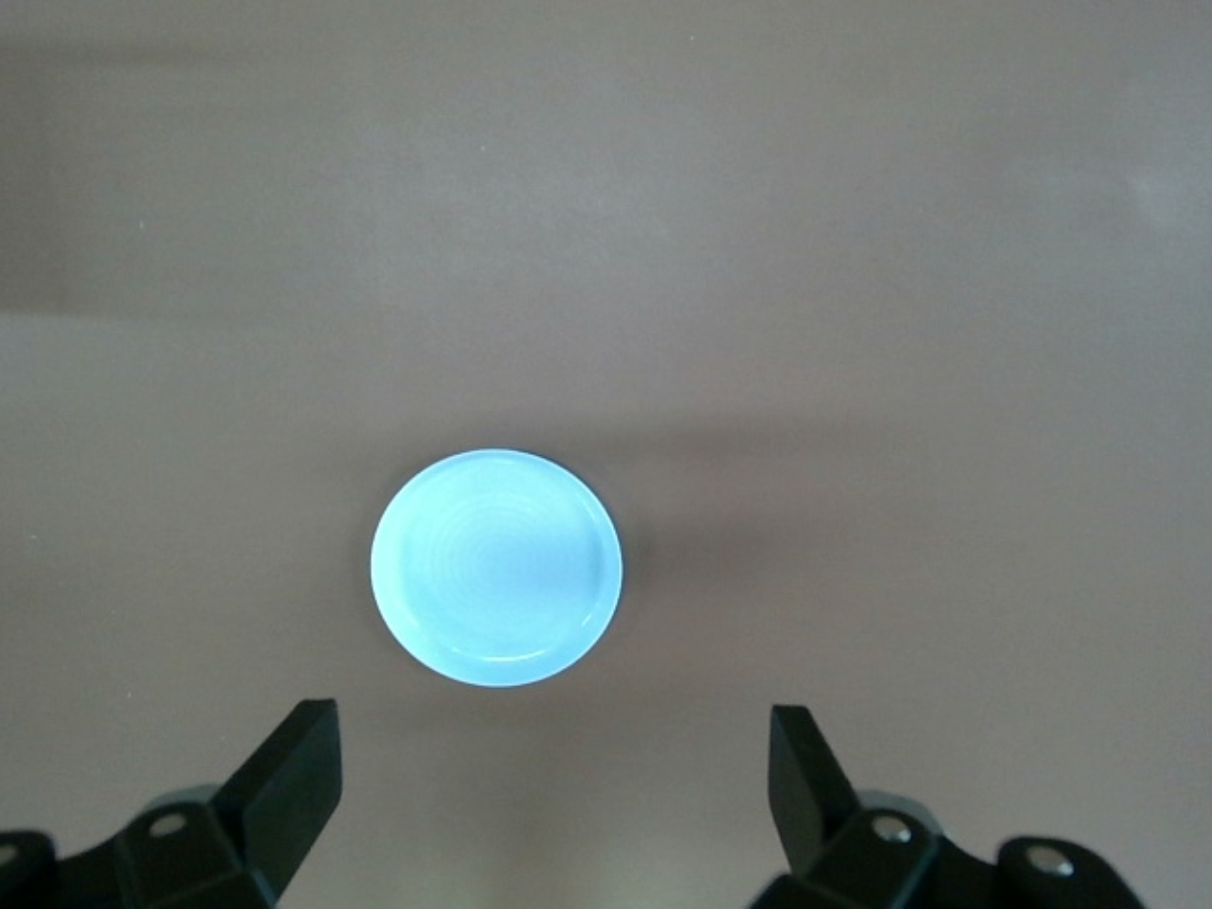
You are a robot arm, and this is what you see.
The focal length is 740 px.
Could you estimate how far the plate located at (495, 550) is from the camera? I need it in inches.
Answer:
22 inches
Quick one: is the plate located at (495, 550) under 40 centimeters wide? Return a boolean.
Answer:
True
